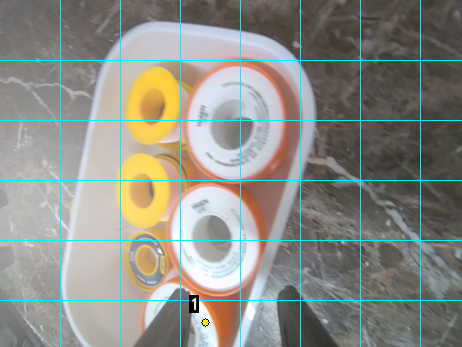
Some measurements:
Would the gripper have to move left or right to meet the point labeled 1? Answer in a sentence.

Relative to the end effector, the point labeled 1 falls on the left.

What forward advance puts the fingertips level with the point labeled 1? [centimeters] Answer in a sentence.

The approach-axis offset between the TCP and the point labeled 1 is 2.5 cm.

